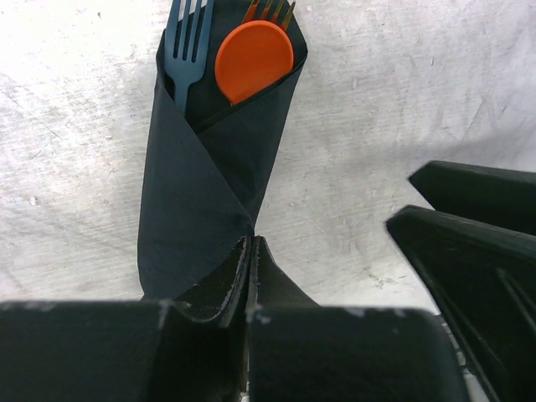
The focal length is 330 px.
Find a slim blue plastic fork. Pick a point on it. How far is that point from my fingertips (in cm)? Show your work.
Where the fingertips would meet: pixel (255, 242), depth ≈ 14.9 cm
Slim blue plastic fork: pixel (185, 69), depth ≈ 17.2 cm
Ahead = object depth - fingertip depth = 17.2 - 14.9 = 2.3 cm
Right of the fingertips ≈ -3.7 cm
Down from the fingertips ≈ -8.8 cm
Distance = sqrt(ahead^2 + right^2 + down^2) = sqrt(2.3^2 + (-3.7)^2 + (-8.8)^2) = 9.8 cm
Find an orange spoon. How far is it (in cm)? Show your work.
Pixel: (255, 54)
Opposite edges: (216, 78), (286, 36)
Size in the image = sqrt((286 - 216)^2 + (78 - 36)^2) = 82 px
Real size ≈ 4.2 cm
Depth = focal length * real size / size in the image = 330 * 4.2 / 82 = 16.9 cm
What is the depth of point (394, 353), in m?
0.03
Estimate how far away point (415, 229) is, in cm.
11.4
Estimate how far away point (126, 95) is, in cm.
17.6
